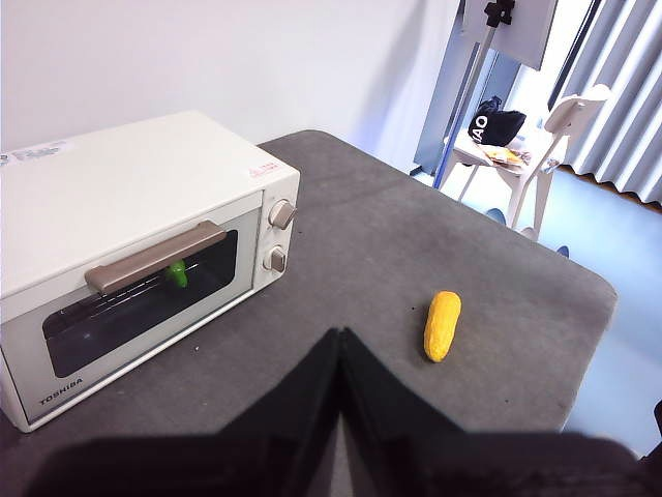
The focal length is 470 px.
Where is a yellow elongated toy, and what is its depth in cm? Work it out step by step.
Location: (443, 325)
Edges: (425, 322), (455, 330)
Size in pixels = sqrt((455 - 425)^2 + (330 - 322)^2) = 31 px
True size ≈ 4.3 cm
Distance = focal length * true size / size in pixels = 470 * 4.3 / 31 = 65.2 cm
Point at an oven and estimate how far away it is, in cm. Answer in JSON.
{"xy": [136, 249], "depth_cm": 43.6}
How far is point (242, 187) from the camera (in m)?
0.533
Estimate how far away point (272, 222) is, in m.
0.597
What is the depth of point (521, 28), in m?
1.214
